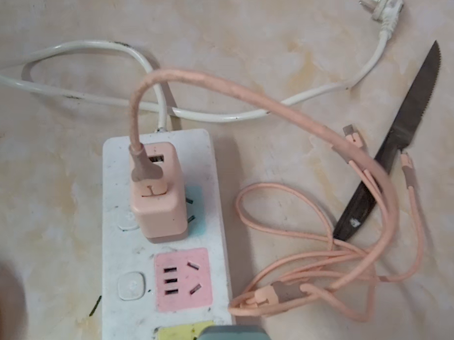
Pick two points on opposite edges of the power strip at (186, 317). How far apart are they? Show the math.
Actual size ≈ 7.7 cm
Opposite edges: (102, 317), (232, 318)
Size in pixels = √((232 - 102)² + (318 - 317)²) = 130 px
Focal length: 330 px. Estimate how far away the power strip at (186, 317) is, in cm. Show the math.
Depth = focal length × actual size / size in pixels = 330 × 7.7 / 130 = 19.5 cm
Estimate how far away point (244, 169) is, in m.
0.27
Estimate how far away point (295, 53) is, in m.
0.31
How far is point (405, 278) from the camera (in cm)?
23.9
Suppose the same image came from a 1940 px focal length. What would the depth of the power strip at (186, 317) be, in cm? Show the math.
Depth = focal length × actual size / size in pixels = 1940 × 7.7 / 130 = 114.9 cm
